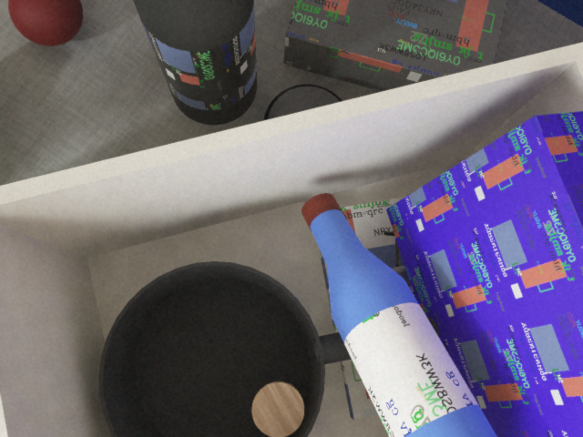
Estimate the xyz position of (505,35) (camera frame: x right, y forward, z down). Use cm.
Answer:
(22.8, 60.0, -19.5)

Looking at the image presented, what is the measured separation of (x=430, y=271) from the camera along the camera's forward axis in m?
0.421

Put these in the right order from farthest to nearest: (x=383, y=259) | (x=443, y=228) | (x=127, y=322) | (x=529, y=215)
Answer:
1. (x=383, y=259)
2. (x=127, y=322)
3. (x=443, y=228)
4. (x=529, y=215)

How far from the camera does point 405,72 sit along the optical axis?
0.530m

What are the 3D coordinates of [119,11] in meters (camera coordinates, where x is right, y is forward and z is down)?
(-0.179, 0.586, -0.216)

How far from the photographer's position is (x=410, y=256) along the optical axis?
0.439 m

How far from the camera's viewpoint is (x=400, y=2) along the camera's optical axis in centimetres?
53.5

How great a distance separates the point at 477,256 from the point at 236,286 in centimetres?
23.6

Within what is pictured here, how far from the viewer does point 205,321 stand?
521 millimetres

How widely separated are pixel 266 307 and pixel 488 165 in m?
0.253

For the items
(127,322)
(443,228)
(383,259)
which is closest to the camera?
(443,228)

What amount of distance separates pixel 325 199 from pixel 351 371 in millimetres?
167

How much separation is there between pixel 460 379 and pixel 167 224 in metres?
0.270

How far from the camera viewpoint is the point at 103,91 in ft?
1.867

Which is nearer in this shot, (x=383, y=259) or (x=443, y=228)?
(x=443, y=228)

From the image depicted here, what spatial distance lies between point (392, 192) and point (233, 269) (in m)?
0.191

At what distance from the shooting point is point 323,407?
0.518 m

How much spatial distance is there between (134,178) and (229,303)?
8.34 inches

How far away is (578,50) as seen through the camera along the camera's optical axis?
14.06 inches

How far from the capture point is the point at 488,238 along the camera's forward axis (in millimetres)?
366

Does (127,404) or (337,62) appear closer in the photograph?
(127,404)

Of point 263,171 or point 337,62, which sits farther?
point 337,62

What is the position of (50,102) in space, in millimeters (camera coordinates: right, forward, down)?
(-241, 565, -116)
